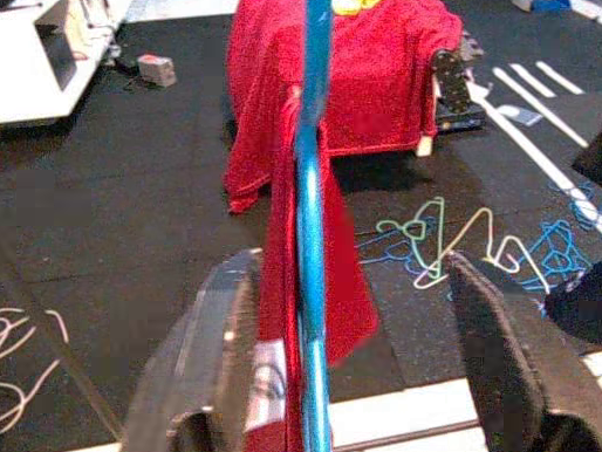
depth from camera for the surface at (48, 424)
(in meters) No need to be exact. Estimated at 0.97 meters.
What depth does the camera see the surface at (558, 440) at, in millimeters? Approximately 69 millimeters.
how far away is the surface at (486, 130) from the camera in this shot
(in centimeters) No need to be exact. 170 centimeters from the camera.
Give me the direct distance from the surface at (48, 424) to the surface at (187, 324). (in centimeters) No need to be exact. Around 107 centimeters.
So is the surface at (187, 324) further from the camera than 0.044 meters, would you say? Yes.
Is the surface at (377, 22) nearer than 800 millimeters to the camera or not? No.
